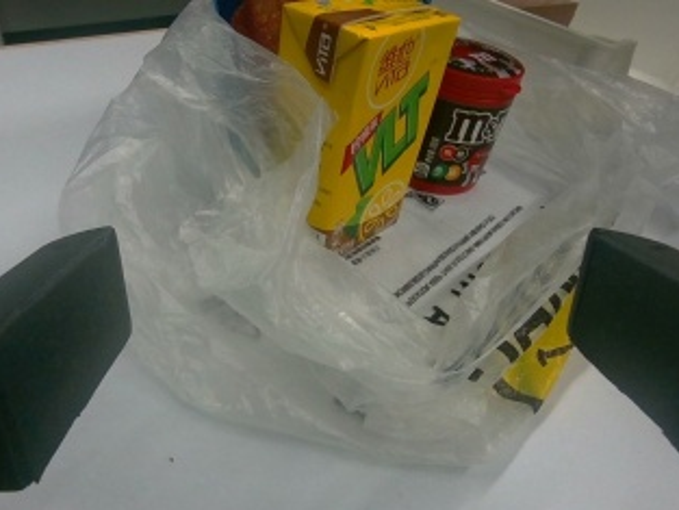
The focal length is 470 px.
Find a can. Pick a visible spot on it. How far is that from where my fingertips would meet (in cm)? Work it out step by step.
Where the fingertips would meet: at (337, 239), depth ≈ 10.8 cm
Can: at (463, 116), depth ≈ 25.3 cm
Ahead = object depth - fingertip depth = 25.3 - 10.8 = 14.5 cm
Right of the fingertips ≈ 7.4 cm
Down from the fingertips ≈ -7.3 cm
Straight-line distance = sqrt(ahead^2 + right^2 + down^2) = sqrt(14.5^2 + 7.4^2 + (-7.3)^2) = 17.8 cm
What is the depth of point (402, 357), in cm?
14.6
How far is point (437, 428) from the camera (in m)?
0.162
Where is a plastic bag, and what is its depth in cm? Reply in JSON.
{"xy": [215, 250], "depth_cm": 13.6}
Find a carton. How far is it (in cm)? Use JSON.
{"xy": [374, 107], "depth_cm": 18.2}
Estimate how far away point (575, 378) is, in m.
0.199
